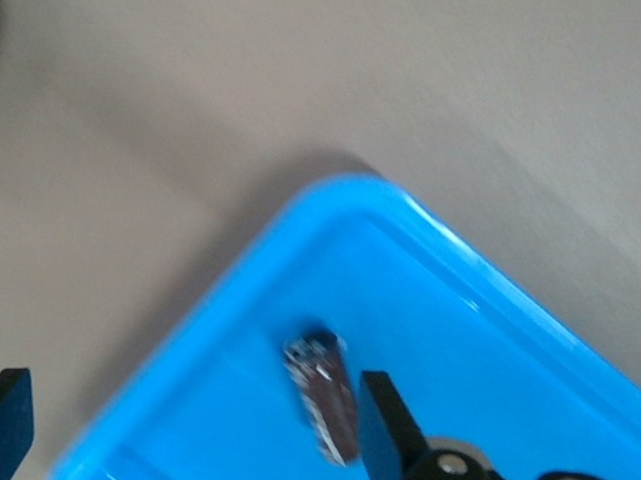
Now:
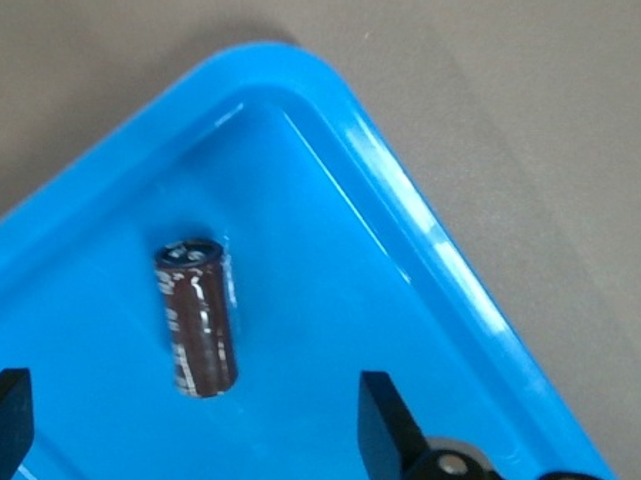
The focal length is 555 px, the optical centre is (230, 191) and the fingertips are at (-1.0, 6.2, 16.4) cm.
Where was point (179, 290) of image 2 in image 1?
[308, 378]
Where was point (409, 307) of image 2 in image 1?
[500, 346]
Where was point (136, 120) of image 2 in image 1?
[248, 254]
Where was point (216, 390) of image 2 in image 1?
[357, 455]
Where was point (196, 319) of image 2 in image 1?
[327, 399]
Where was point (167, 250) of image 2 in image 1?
[293, 348]
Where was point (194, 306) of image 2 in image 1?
[324, 388]
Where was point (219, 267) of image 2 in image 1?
[337, 354]
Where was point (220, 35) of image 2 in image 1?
[297, 168]
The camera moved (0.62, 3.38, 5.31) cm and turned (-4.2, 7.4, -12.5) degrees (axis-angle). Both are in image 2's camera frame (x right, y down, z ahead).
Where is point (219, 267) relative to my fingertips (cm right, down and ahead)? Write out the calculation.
Match in image 1: (337, 354)
Lens distortion: small
Without the rotation = (337, 354) rotated by (4.2, -7.4, 12.5) degrees = (231, 320)
Shift in y = 320 - 267 = 53 px
Pixels from centre = 320 - 191 = 129 px
Depth = (focal length * move down - pixels from centre * move ahead) / shift = (555 * 3.38 - 129 * 5.31) / 53 = (1875.9 - 684.99) / 53 = 1190.91 / 53 = 22.5 cm
Right of the camera = (x - centre x) * depth / focal length = (219 - 230) * 22.5 / 555 = -0.4 cm
Down from the camera = (y - centre y) * depth / focal length = (267 - 191) * 22.5 / 555 = 3.1 cm
Offset = (right, down, depth) - fingertips = (-0.4, 3.1, 22.5) - (-1.0, 6.2, 16.4) = (0.6, -3.1, 6.1) cm
If I closed now, would that point be between the fingertips? no
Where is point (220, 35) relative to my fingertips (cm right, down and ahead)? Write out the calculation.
Match in image 1: (297, 168)
Lens distortion: small
Without the rotation = (297, 168) rotated by (4.2, -7.4, 12.5) degrees = (233, 135)
Shift in y = 135 - 35 = 100 px
Pixels from centre = 135 - 191 = -56 px
Depth = (focal length * move down - pixels from centre * move ahead) / shift = (555 * 3.38 - (-56) * 5.31) / 100 = (1875.9 - (-297.36)) / 100 = 2173.26 / 100 = 21.7 cm
Right of the camera = (x - centre x) * depth / focal length = (220 - 230) * 21.7 / 555 = -0.4 cm
Down from the camera = (y - centre y) * depth / focal length = (35 - 191) * 21.7 / 555 = -6.1 cm
Offset = (right, down, depth) - fingertips = (-0.4, -6.1, 21.7) - (-1.0, 6.2, 16.4) = (0.6, -12.3, 5.3) cm
If I closed now, would that point be between the fingertips? no
